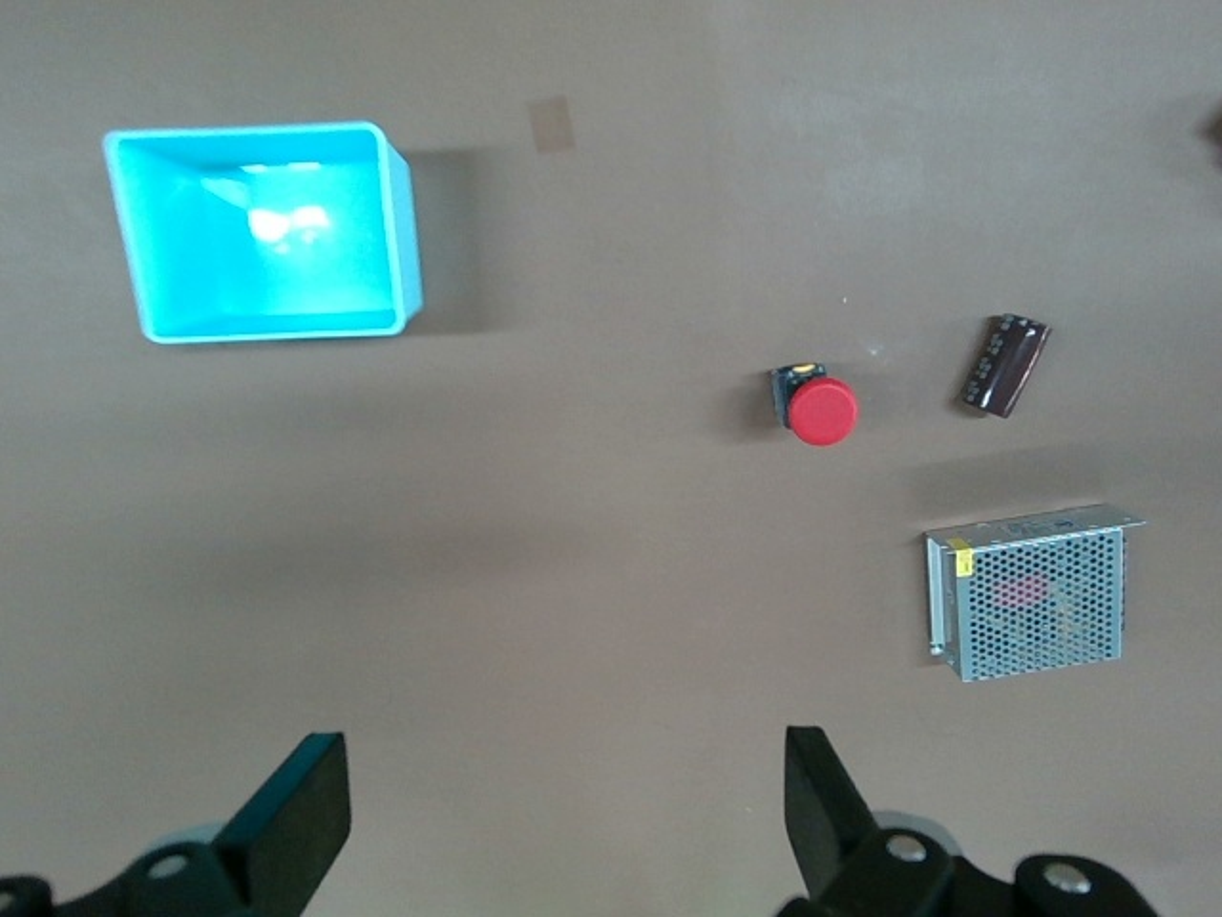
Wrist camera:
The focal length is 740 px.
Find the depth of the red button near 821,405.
Approximately 0.42m
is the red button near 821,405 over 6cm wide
No
